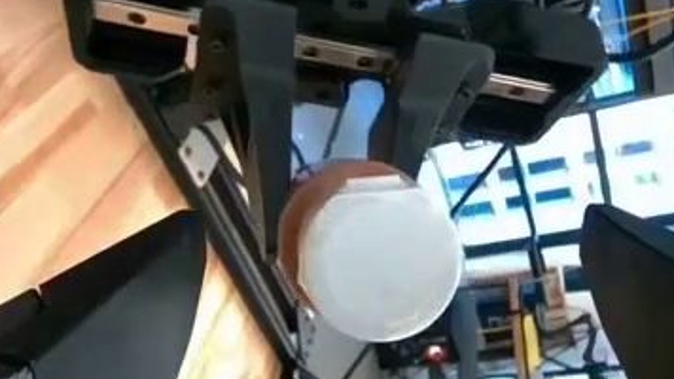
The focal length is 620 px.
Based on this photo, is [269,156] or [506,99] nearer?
[269,156]

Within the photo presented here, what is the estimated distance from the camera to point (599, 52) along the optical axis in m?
0.21

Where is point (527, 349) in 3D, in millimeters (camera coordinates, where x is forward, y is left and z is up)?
(3429, -1042, -868)

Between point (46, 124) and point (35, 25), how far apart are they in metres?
0.08

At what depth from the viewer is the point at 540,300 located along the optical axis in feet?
13.04

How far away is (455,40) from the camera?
19.6cm

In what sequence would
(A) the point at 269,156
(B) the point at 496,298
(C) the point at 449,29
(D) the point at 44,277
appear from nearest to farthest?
(A) the point at 269,156
(C) the point at 449,29
(D) the point at 44,277
(B) the point at 496,298

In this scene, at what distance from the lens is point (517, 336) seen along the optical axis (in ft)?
11.44

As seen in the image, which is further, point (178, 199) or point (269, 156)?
point (178, 199)

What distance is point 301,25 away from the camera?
210mm

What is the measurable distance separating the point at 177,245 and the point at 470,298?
3.88 meters

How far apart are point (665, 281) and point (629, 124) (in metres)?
4.55

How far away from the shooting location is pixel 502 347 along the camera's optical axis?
12.139 feet

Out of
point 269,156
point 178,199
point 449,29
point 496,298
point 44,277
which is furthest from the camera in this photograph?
point 496,298

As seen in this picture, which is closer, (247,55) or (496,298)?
(247,55)

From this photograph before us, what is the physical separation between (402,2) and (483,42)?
33mm

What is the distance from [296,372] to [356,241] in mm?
706

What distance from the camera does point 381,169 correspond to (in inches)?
4.43

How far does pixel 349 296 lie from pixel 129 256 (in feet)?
0.12

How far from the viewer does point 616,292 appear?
97 mm

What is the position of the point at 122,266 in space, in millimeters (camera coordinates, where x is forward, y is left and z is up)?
(84, 29, -10)

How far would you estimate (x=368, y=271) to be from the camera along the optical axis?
102 millimetres

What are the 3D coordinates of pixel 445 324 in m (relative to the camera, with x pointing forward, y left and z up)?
(3.466, -0.603, -0.739)
